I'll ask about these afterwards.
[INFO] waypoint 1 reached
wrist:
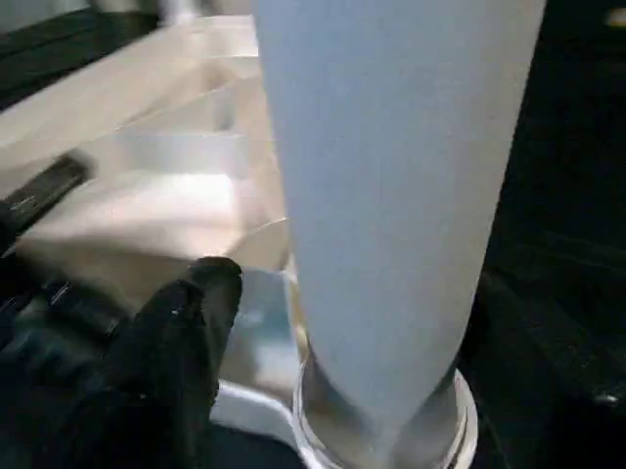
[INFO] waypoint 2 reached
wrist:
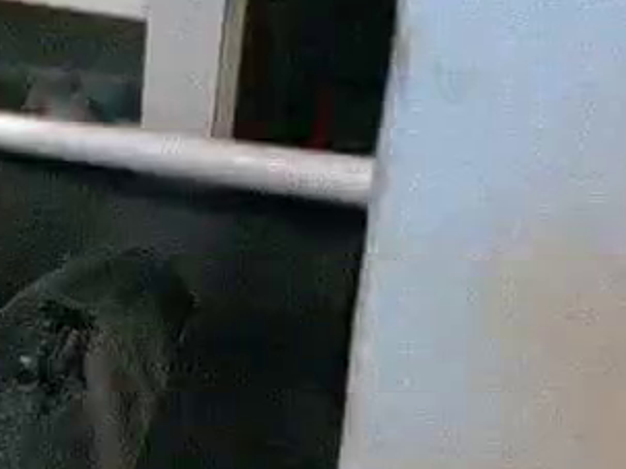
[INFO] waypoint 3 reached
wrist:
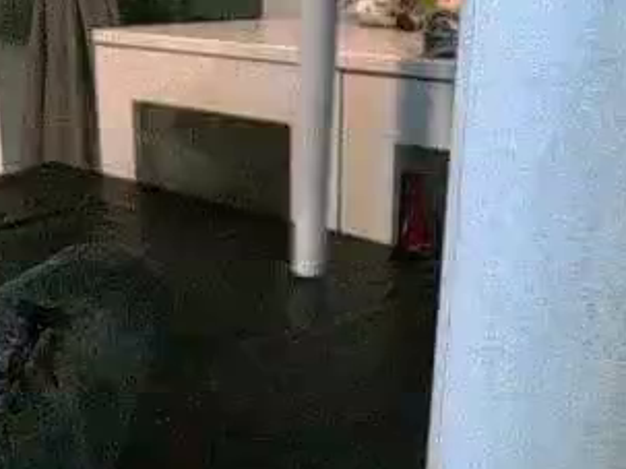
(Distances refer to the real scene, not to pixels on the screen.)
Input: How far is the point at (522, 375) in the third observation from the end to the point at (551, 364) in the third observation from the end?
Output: 0.8 centimetres
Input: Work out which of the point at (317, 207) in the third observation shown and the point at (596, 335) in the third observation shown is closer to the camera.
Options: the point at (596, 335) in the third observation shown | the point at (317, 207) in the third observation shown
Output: the point at (596, 335) in the third observation shown
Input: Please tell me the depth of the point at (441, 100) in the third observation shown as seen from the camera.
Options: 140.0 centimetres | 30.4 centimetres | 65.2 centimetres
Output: 65.2 centimetres
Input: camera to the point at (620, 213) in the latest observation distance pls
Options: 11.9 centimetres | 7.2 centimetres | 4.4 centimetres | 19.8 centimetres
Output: 7.2 centimetres
